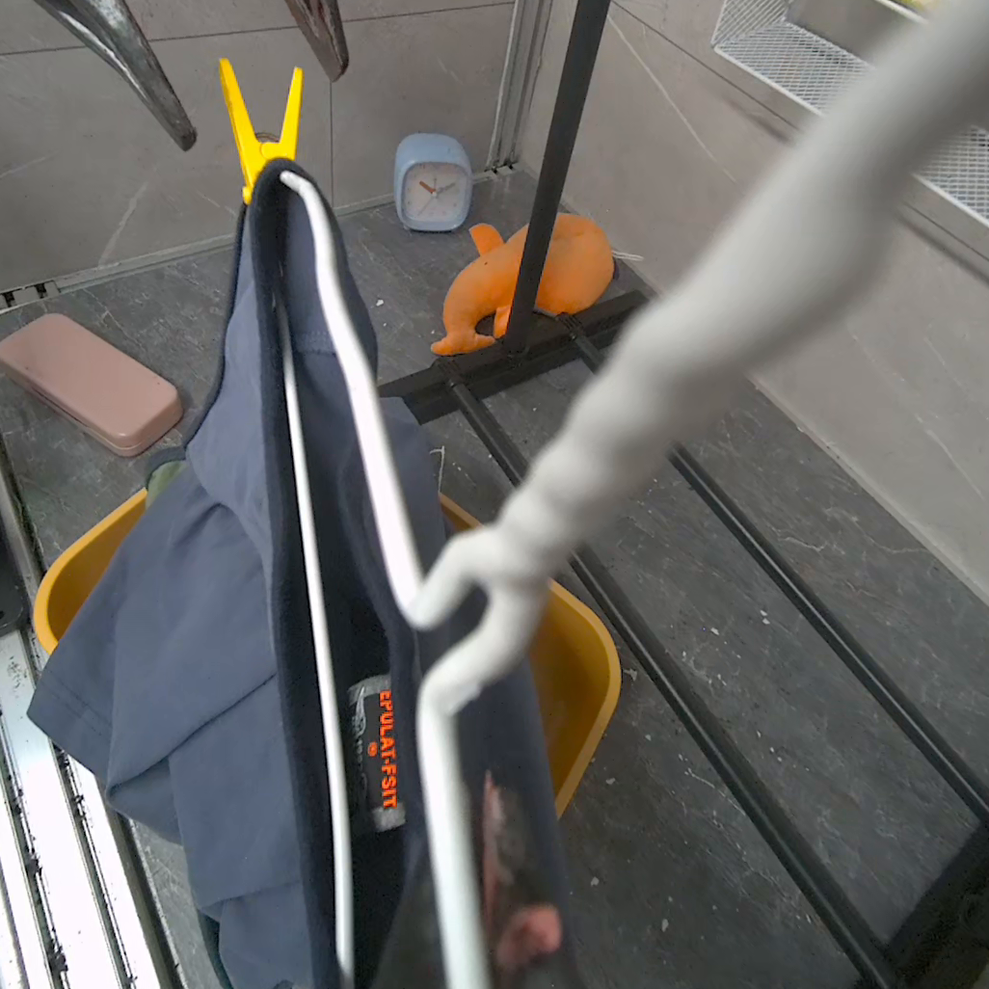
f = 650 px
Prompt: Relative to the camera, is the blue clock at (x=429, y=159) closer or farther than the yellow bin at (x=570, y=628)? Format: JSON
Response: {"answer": "farther"}

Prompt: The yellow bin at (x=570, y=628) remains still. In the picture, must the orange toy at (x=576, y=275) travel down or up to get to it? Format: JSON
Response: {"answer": "down"}

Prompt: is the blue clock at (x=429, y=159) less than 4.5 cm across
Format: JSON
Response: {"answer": false}

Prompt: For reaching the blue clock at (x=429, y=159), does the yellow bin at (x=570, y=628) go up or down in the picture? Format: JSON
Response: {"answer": "up"}

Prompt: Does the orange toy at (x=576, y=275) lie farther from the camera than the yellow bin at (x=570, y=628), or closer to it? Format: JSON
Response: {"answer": "farther"}

